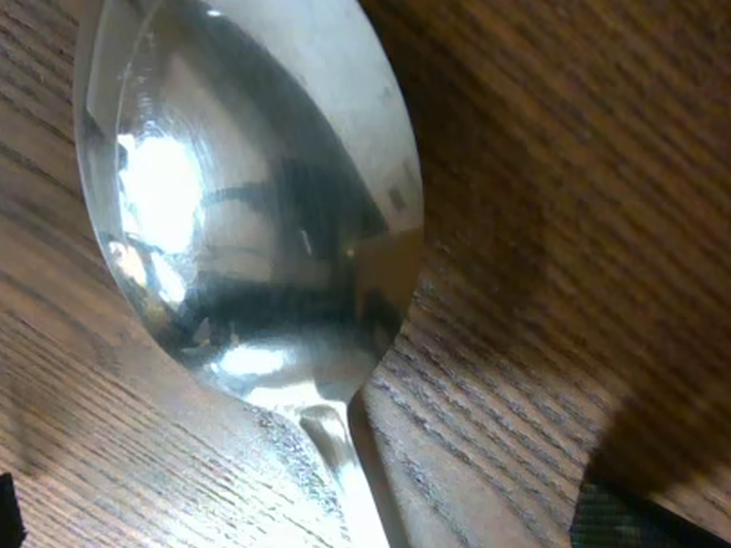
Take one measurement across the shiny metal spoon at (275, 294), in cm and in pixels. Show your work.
True span ~ 3.7 cm
Opposite edges: (125, 294), (410, 294)
Apparent span = 410 - 125 = 285 px
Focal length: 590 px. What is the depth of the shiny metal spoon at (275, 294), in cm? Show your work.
Distance from the camera = focal length * true span / apparent span = 590 * 3.7 / 285 = 7.7 cm
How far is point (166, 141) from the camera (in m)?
0.07
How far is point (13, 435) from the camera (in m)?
0.10
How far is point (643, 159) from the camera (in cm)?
7.8
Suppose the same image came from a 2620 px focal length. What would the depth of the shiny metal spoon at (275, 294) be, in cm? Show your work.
Distance from the camera = focal length * true span / apparent span = 2620 * 3.7 / 285 = 34.0 cm
